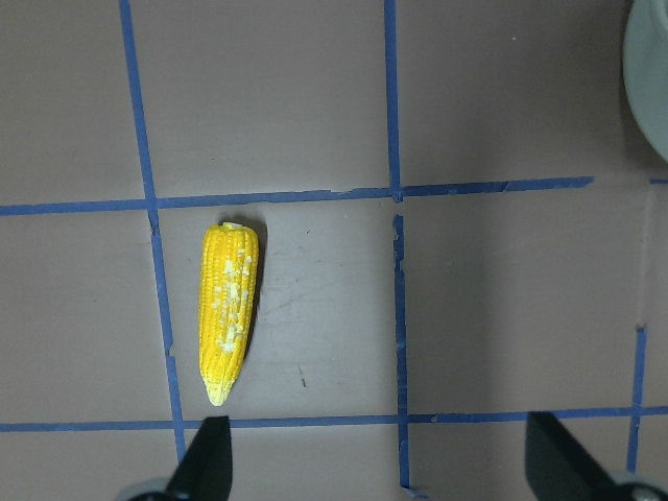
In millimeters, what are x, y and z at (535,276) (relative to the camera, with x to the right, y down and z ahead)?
(193, 26, 473)

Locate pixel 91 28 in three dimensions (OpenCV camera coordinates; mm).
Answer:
(-226, -202, 440)

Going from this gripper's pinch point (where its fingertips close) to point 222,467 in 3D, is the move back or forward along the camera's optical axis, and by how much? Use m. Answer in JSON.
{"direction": "back", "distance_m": 0.024}

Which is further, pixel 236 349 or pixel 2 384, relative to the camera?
pixel 2 384

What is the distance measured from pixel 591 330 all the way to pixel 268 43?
41.7 centimetres

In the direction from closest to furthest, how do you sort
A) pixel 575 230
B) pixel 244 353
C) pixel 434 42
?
pixel 434 42 < pixel 575 230 < pixel 244 353

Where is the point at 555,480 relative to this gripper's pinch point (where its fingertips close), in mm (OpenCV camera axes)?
(45, 2, -35)

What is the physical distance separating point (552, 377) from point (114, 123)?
500mm

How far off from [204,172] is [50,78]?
165mm

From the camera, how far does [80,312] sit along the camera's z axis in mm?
496

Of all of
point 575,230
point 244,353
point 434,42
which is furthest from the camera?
point 244,353

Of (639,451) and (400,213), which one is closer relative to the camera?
(400,213)

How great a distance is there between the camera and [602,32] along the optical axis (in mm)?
428

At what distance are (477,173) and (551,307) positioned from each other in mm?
154

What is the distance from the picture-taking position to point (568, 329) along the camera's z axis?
48.3 centimetres

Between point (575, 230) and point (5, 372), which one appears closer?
point (575, 230)

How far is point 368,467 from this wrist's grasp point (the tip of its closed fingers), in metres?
0.401

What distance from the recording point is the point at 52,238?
0.480 m

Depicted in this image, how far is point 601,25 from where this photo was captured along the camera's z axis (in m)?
0.427

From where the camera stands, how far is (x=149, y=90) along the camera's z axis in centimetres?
44.9

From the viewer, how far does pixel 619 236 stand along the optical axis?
463 millimetres

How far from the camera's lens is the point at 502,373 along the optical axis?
0.494 meters

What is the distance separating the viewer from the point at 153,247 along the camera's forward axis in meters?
0.480

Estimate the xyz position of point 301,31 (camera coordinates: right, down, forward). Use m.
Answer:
(-0.034, -0.196, 0.435)

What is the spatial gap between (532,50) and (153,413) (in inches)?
20.50

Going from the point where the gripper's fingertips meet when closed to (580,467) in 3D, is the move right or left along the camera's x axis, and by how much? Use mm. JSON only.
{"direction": "right", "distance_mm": 45}

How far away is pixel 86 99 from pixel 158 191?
106 millimetres
